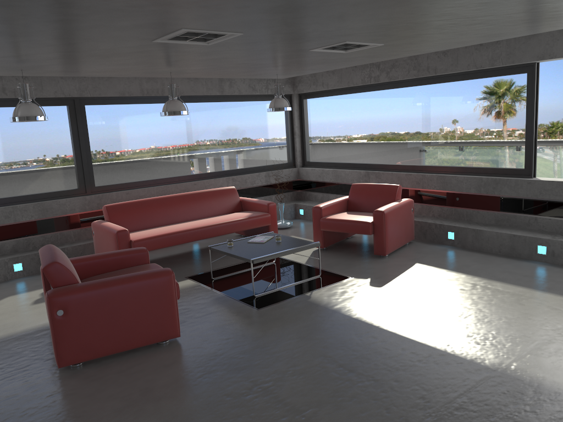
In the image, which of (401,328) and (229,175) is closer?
(401,328)

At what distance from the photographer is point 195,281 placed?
20.1 feet

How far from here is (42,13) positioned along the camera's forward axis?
3021 mm

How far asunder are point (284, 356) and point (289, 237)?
8.24 ft

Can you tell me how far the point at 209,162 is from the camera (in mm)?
8955

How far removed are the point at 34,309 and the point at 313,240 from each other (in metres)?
3.77

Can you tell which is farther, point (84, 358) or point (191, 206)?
point (191, 206)

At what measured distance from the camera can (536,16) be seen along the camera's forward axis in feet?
13.4

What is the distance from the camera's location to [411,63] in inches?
297

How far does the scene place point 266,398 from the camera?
3408mm

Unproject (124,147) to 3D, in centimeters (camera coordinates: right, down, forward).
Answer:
(-256, -104, 795)

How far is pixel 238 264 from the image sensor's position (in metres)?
6.78

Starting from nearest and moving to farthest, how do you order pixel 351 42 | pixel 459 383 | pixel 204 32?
pixel 459 383
pixel 204 32
pixel 351 42

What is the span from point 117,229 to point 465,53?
5.32 m

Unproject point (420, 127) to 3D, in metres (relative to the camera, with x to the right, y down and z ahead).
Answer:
(2.23, -1.34, 7.82)

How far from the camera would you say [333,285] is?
5.66 meters

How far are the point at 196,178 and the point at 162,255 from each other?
5.99 feet

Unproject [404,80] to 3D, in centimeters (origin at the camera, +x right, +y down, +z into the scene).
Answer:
(198, -210, 784)

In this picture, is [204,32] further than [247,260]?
No

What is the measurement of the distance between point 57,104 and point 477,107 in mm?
6140

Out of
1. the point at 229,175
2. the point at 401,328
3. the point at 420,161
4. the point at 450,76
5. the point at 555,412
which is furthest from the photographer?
the point at 229,175

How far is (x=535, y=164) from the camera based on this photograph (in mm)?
6518

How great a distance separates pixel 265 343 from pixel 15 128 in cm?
511
